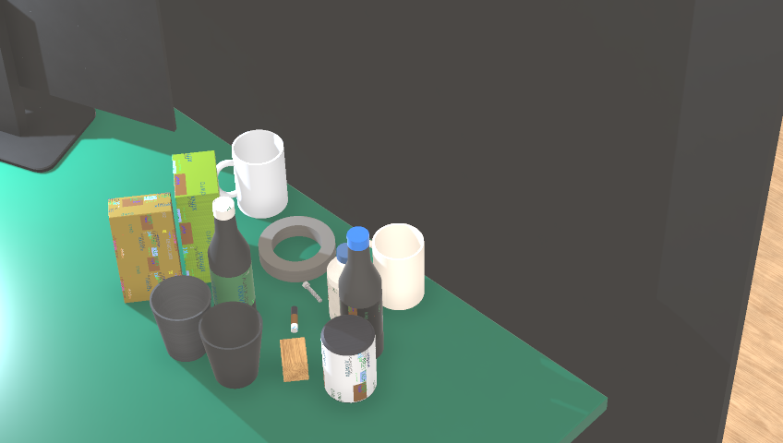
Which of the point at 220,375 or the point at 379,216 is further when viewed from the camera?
the point at 379,216

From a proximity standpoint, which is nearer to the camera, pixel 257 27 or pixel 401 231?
pixel 401 231

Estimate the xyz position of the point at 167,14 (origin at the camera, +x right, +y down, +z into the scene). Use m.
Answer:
(-0.432, -0.400, 3.429)

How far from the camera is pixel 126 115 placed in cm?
275.6

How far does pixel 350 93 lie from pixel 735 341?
825 millimetres

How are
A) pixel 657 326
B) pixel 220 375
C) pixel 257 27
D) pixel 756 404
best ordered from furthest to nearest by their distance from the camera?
pixel 756 404 > pixel 257 27 > pixel 657 326 > pixel 220 375

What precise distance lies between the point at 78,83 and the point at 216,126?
2.616ft

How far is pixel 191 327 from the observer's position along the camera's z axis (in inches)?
97.26

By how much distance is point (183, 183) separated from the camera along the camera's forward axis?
2530mm

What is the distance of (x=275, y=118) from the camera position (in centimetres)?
335.3

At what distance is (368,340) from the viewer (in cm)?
241.2

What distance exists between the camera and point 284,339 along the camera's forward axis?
2561 mm

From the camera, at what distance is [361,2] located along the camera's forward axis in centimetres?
294.6

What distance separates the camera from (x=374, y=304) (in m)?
2.449

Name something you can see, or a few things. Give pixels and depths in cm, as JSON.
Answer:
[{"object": "mug", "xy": [258, 173], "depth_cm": 266.8}]

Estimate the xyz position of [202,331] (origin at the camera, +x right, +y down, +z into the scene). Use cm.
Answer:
(-26.1, 15.3, 245.7)

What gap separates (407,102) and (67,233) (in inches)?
25.07

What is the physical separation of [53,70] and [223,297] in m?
0.504
